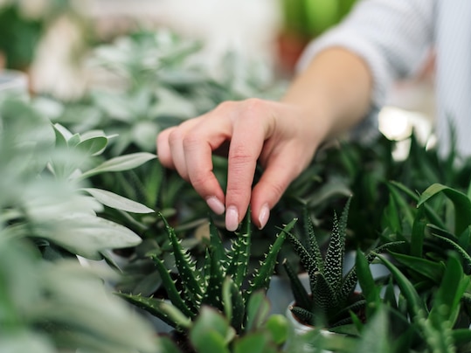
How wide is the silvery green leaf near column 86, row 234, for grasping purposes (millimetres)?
22

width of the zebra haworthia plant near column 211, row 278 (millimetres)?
104

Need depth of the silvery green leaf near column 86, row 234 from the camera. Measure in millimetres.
452

